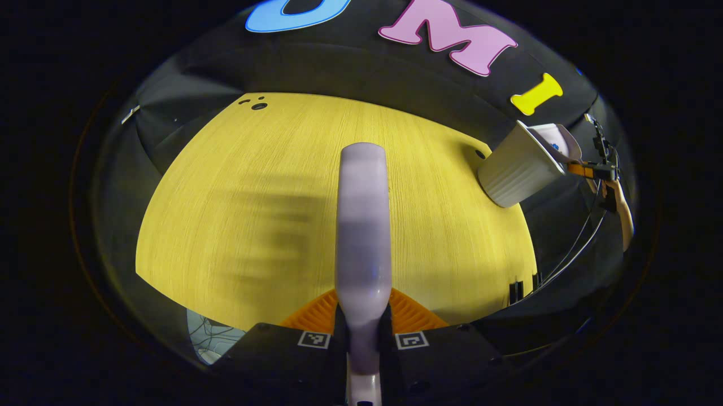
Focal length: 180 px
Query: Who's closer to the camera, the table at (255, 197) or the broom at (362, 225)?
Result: Should be the broom.
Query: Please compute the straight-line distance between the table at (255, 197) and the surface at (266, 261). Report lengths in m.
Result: ~0.136 m
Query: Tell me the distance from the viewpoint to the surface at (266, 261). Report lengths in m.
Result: It's about 0.247 m away.
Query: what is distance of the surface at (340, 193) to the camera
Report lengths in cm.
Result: I'd estimate 12.8 cm.
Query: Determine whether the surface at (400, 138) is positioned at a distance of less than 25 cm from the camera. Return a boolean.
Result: False
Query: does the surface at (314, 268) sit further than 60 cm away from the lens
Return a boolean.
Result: False
